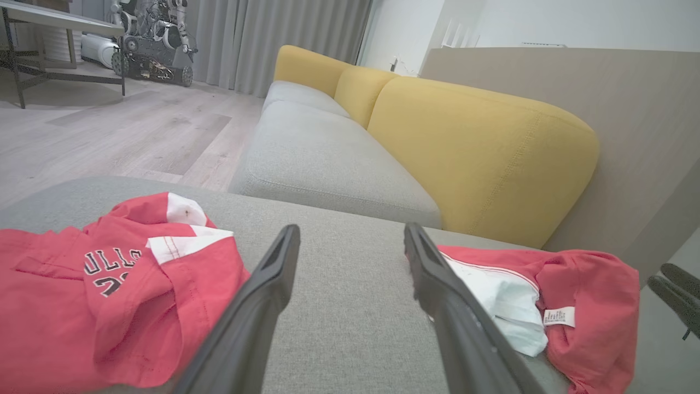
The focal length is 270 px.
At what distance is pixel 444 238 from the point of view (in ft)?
1.617

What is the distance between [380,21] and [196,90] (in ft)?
6.710

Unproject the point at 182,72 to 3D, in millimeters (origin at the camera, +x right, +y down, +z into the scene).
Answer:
(-1706, -1395, 2662)

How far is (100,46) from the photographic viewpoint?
2.341 metres

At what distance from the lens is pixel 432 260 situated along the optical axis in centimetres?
8.6

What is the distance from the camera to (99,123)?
136.4cm

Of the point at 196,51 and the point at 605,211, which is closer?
the point at 605,211

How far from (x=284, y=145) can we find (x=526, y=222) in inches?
27.62

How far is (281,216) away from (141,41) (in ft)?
10.346

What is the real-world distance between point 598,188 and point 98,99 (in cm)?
262.2

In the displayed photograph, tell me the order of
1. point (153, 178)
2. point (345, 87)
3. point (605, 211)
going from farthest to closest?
point (345, 87), point (153, 178), point (605, 211)

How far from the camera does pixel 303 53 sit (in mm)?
2583

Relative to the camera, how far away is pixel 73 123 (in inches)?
50.13

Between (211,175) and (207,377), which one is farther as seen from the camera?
(211,175)

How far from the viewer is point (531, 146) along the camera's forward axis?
628 mm

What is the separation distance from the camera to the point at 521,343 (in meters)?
0.283

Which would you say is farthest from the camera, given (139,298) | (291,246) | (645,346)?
(645,346)

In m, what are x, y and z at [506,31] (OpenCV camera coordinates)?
(0.882, -1.003, 1.463)

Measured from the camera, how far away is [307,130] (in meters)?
0.952

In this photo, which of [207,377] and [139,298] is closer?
[207,377]

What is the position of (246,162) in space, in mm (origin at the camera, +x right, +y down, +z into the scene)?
(-257, -115, 659)

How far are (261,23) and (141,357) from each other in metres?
3.764

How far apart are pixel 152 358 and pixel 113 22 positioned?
3641 millimetres
